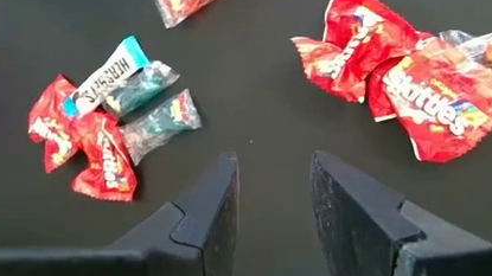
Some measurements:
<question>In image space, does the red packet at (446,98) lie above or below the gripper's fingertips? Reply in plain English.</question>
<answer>In the picture, the red packet at (446,98) is above the gripper's fingertips.</answer>
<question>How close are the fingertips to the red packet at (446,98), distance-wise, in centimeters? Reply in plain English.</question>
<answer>Around 16.8 cm, I'd say.</answer>
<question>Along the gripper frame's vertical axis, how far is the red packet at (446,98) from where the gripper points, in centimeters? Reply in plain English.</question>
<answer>Shift 2.4 cm down.</answer>
